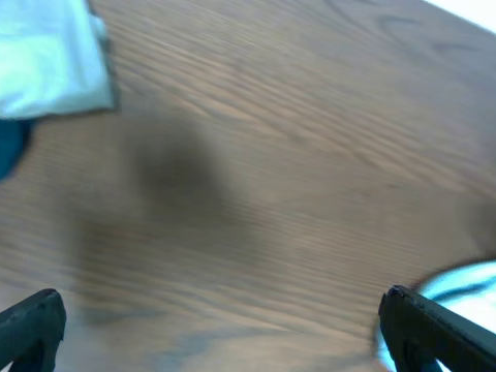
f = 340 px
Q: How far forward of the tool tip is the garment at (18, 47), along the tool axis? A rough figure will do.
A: 6 in
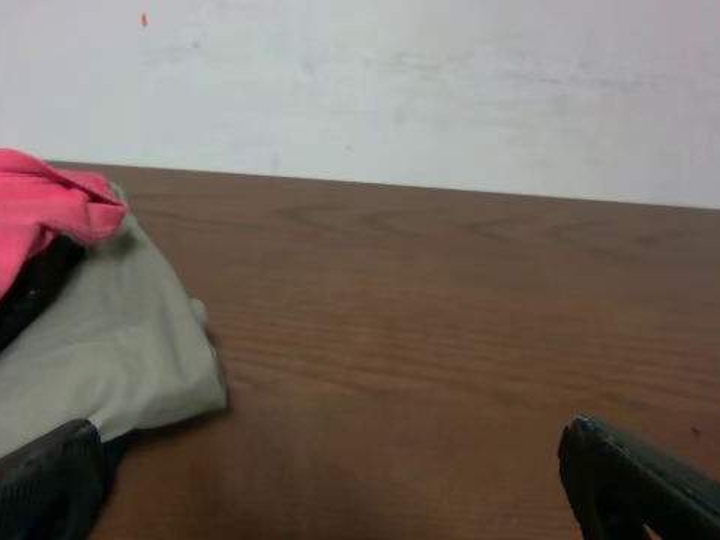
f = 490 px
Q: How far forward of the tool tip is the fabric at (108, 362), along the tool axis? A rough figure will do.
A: 5 in
